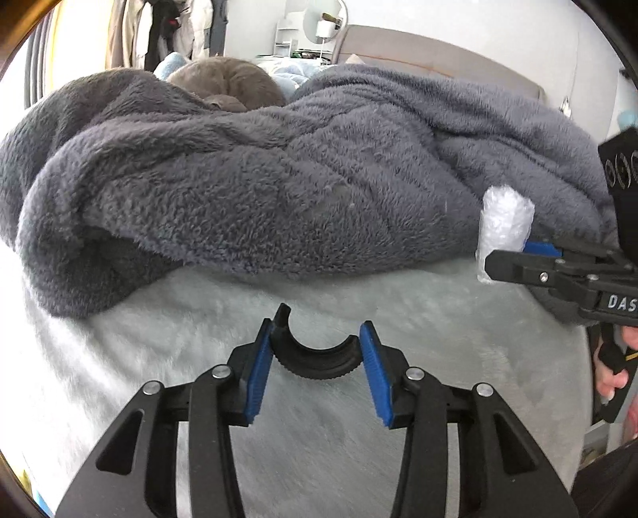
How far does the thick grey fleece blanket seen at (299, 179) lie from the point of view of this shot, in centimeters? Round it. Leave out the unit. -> 15
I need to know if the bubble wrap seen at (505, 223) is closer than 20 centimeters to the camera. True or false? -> True
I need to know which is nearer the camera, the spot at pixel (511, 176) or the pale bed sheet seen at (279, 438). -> pale bed sheet seen at (279, 438)
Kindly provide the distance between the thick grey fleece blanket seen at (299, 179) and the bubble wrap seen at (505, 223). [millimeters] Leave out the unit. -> 130
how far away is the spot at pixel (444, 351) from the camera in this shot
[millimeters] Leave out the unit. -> 150
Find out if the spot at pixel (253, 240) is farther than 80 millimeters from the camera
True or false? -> True
